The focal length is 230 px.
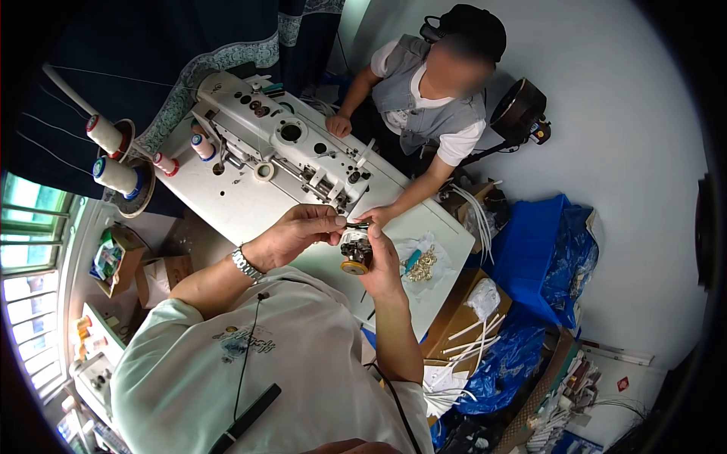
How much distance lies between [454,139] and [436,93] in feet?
0.523

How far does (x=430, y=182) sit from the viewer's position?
2.531 ft

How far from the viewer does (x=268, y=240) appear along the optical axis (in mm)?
311

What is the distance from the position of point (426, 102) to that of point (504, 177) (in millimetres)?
1119

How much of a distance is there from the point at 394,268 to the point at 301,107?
0.664 meters

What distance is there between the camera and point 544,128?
716 mm

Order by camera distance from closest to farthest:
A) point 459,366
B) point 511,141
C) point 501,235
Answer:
point 511,141
point 459,366
point 501,235

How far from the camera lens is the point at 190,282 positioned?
310 millimetres

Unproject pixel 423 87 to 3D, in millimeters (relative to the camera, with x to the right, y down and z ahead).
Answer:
(199, -446, 591)

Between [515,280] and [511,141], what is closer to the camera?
[511,141]

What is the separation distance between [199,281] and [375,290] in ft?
0.968

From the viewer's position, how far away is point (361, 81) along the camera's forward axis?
2.342 feet

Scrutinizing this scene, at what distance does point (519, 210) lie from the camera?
1405mm

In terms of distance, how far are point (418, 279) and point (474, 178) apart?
1.228m

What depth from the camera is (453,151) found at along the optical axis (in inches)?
27.02

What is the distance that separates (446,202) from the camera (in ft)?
4.592

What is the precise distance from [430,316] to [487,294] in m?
0.457

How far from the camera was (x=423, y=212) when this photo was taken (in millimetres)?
830

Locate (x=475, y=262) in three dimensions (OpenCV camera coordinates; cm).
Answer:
(74.9, 18.6, 134.9)

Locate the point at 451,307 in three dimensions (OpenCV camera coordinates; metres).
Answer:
(0.458, 0.370, 1.051)

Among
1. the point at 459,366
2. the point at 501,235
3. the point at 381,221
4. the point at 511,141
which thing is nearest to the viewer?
the point at 381,221

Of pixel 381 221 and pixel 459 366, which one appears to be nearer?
pixel 381 221
